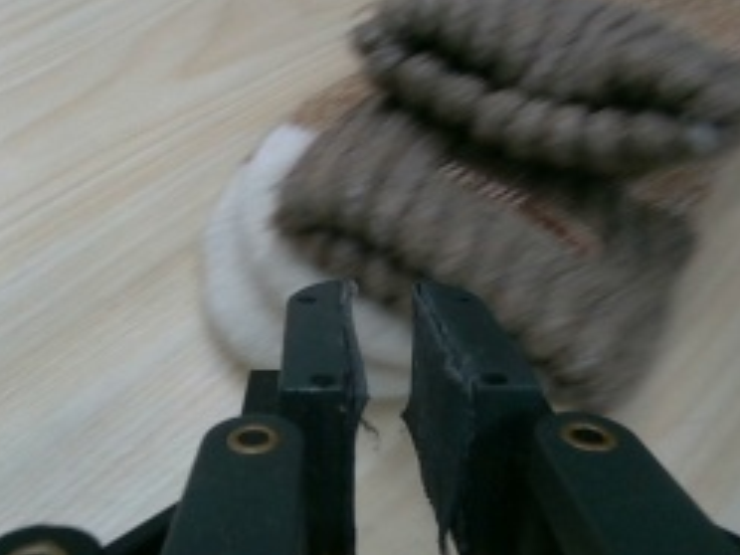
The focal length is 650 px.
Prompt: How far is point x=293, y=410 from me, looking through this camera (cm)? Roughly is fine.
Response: 8 centimeters

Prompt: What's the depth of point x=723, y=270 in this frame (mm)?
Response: 213 millimeters

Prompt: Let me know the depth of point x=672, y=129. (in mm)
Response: 149 millimeters

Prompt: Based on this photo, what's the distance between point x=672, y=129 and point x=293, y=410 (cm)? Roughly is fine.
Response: 12 centimeters

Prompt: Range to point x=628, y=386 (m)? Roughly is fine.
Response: 0.18 meters

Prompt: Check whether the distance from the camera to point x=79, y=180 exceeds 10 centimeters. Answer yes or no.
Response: Yes

